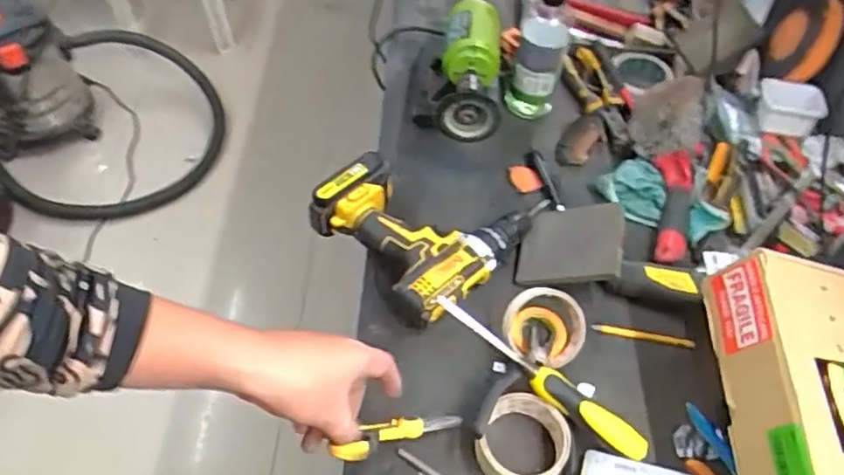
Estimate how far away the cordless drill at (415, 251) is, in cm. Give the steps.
Endpoints: (416, 328), (547, 200)
True size: about 22.0 cm
Apparent size = sqrt((547 - 416)^2 + (328 - 200)^2) = 183 px
Focal length: about 650 px
Distance from the camera = focal length * true size / apparent size = 650 * 22.0 / 183 = 78.1 cm
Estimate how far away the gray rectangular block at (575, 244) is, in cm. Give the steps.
Endpoints: (519, 245), (622, 245)
True size: about 11.9 cm
Apparent size = 622 - 519 = 103 px
Distance from the camera = focal length * true size / apparent size = 650 * 11.9 / 103 = 75.1 cm
